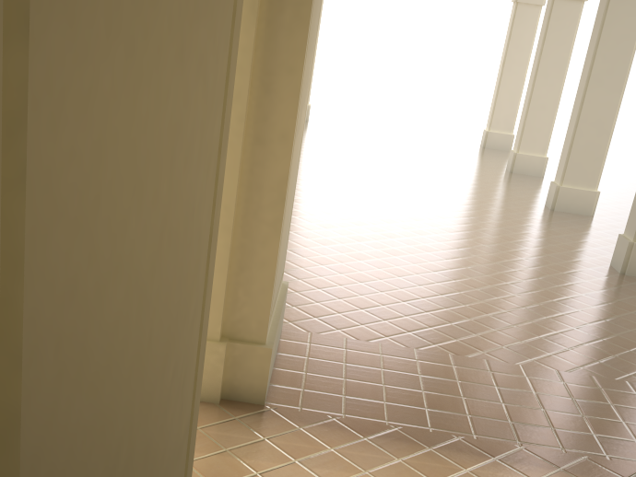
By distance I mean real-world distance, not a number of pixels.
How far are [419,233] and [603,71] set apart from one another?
4890 mm

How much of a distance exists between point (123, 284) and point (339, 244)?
882cm

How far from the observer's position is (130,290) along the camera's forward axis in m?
1.08

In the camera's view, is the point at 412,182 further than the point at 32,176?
Yes

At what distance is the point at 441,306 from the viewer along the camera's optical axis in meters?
8.08

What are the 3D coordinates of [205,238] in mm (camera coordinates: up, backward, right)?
(-2, -1738, -244)

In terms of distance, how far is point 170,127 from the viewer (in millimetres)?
1212

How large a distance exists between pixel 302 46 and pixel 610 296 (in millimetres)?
5909

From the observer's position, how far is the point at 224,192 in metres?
4.99

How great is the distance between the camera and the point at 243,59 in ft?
15.7

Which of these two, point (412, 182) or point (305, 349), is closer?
point (305, 349)

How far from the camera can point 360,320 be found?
7318 millimetres

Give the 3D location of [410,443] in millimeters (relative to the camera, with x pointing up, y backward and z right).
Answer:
(-1335, -5184, 604)

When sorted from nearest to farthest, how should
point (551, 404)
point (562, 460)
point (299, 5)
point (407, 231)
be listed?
point (299, 5), point (562, 460), point (551, 404), point (407, 231)

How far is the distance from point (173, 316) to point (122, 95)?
0.63 metres

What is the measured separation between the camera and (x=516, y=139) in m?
18.0

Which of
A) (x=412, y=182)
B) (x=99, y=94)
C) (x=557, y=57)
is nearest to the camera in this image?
(x=99, y=94)

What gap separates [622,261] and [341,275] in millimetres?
4075

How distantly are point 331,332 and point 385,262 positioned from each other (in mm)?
2577

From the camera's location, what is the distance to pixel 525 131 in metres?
17.7

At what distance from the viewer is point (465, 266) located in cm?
970

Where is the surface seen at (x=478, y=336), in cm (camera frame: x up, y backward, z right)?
(-90, -738, 146)

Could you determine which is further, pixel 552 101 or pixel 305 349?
pixel 552 101
